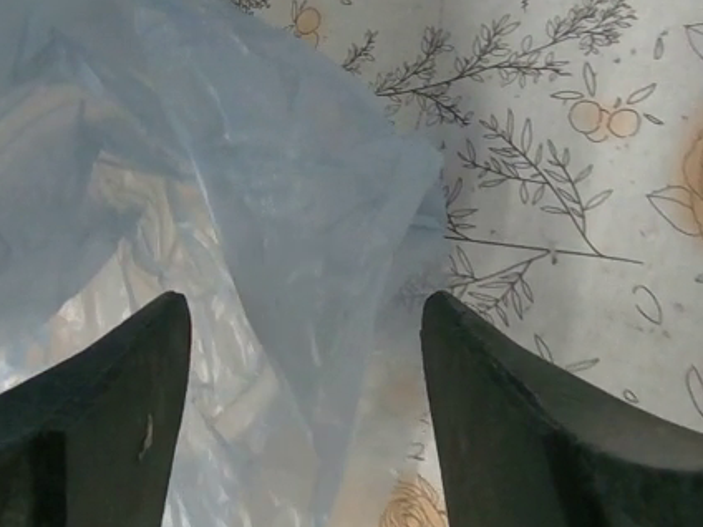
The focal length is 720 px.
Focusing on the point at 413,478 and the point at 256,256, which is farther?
the point at 413,478

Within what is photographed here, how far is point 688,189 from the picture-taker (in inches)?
7.52

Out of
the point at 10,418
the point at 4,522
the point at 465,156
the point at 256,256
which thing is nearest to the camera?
the point at 4,522

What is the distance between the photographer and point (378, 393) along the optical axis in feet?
0.753

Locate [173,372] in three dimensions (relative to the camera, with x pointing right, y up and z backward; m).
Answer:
(-0.033, -0.020, -0.130)

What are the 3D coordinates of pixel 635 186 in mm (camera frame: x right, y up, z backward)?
(77, 21, -197)

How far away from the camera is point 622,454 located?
0.069 m

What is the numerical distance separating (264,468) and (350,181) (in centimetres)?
8.9

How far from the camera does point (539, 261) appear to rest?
209 millimetres

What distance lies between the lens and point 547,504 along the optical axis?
0.071 metres

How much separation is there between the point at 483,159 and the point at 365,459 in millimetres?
100

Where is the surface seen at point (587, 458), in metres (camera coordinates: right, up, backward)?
(0.021, -0.018, -0.068)

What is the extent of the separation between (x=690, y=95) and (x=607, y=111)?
21 mm

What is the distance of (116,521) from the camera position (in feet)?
0.305

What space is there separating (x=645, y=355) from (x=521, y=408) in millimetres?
122

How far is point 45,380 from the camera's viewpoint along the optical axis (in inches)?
3.78

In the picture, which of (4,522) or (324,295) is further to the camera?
(324,295)

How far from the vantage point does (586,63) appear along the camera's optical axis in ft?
0.673

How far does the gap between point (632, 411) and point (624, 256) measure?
120 mm

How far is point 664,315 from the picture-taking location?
0.193 metres

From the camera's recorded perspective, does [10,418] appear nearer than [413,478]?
Yes

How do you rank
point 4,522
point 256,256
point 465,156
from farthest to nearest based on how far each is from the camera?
point 465,156 > point 256,256 > point 4,522

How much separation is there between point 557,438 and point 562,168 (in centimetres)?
14.4
